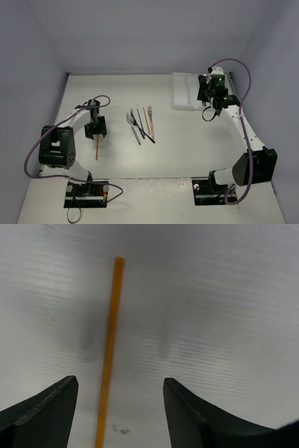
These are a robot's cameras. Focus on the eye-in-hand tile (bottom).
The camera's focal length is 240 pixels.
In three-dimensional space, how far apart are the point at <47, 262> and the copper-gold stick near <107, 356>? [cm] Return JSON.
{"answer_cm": 7}
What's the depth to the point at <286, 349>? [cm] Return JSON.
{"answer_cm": 15}
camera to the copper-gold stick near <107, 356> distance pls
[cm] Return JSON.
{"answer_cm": 16}
